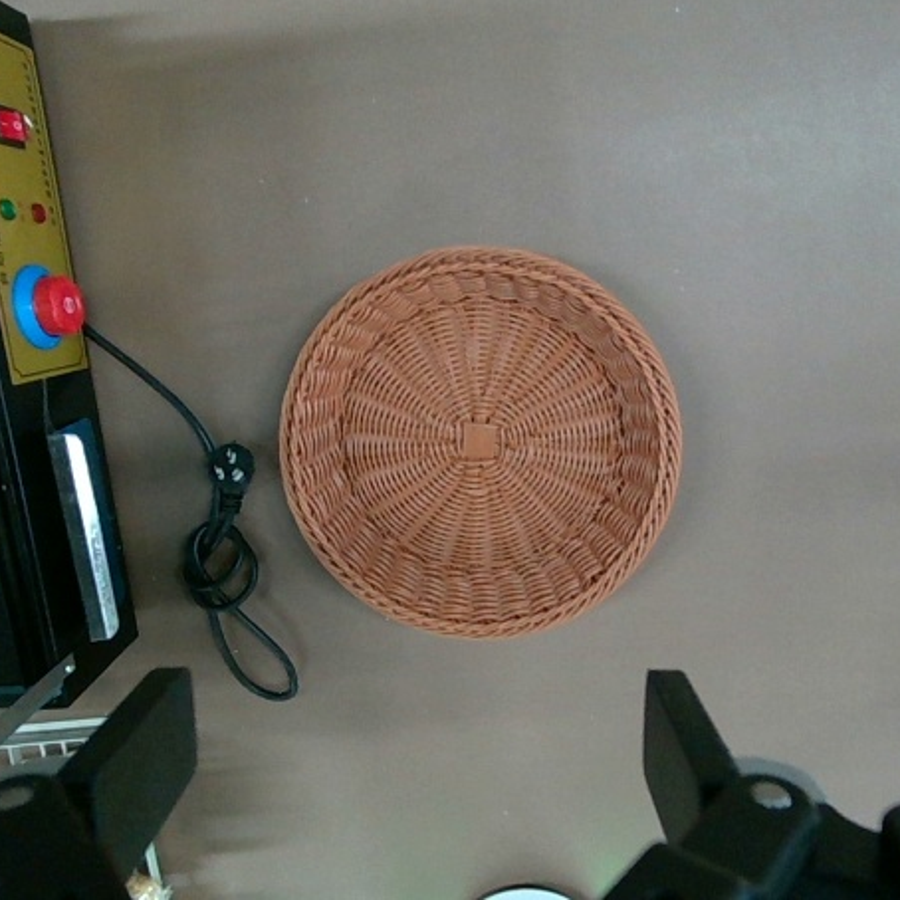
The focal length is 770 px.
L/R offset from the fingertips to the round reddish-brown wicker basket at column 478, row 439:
right: 1 centimeter
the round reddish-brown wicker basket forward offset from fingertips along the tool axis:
44 centimeters
